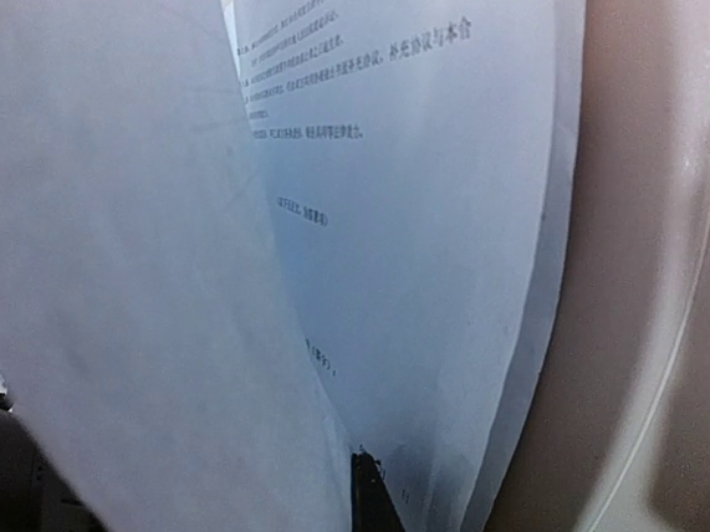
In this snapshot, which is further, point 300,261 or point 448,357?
point 300,261

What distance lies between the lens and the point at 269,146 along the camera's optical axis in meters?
0.166

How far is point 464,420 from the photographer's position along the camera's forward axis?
0.270 feet

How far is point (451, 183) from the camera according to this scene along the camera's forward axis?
81 millimetres

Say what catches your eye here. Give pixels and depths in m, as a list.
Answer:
- printed paper sheet (418,142): 0.088 m

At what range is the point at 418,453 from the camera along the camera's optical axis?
96mm

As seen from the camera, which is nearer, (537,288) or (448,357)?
(537,288)

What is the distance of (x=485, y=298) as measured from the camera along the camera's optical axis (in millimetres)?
76

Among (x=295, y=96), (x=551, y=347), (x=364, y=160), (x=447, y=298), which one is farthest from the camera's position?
(x=295, y=96)

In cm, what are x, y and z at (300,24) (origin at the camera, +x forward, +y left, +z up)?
(13.3, 1.9, 8.6)

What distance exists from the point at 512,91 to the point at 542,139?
0.034ft

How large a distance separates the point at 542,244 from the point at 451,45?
0.043 m

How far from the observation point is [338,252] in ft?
0.402

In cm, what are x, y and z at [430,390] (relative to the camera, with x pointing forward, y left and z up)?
(9.1, -1.7, -2.8)

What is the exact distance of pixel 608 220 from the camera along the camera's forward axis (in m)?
0.052

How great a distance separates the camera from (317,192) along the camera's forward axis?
0.131m

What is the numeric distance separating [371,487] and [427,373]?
2.8cm

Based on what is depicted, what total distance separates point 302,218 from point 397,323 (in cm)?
5.7
